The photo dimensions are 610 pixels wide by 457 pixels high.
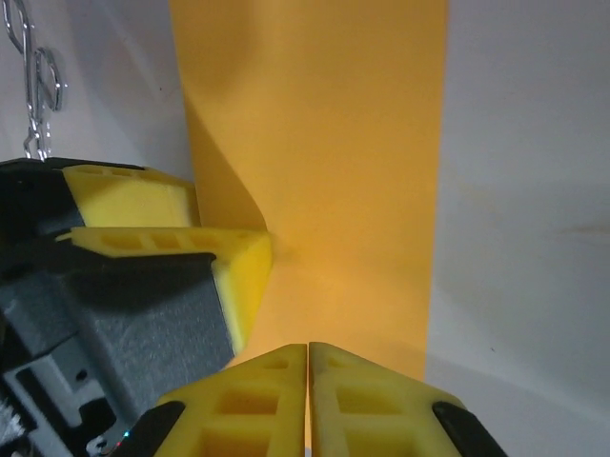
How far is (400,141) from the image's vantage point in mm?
97

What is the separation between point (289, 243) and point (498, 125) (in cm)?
8.1

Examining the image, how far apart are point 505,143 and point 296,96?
0.208ft

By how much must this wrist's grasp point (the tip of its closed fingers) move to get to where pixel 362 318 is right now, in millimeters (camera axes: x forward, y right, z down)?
(31, 18, -4)

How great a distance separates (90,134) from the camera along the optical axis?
26.6 centimetres

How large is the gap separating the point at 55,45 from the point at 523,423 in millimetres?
343

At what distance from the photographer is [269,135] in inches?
5.16

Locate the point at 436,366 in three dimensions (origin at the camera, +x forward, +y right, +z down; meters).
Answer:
(0.109, 0.039, 0.040)

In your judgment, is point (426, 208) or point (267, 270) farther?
point (267, 270)

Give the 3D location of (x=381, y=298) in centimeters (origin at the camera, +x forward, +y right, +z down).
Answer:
(11.7, 2.4, 2.2)

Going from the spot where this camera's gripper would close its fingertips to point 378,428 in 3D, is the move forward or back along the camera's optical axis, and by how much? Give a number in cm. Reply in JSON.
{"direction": "back", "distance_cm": 3.6}

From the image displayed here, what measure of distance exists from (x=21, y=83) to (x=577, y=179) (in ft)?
1.50

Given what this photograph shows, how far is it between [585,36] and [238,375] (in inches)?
3.53

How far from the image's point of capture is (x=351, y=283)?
124 mm

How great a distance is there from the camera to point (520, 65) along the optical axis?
74mm

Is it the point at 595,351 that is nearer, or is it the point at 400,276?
the point at 595,351

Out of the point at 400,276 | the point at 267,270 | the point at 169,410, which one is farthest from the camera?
the point at 267,270

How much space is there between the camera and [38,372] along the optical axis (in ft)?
0.29

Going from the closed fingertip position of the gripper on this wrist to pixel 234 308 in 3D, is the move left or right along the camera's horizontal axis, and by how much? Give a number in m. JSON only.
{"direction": "left", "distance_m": 0.021}

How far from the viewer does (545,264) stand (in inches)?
3.19

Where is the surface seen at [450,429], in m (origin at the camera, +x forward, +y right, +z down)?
(0.056, 0.022, 0.031)

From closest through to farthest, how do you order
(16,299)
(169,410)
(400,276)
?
(169,410), (16,299), (400,276)

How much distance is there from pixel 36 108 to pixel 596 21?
400 mm

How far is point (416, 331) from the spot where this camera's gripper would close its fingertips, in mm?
36

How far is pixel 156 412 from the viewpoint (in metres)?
0.06

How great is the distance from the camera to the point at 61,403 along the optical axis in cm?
9.4
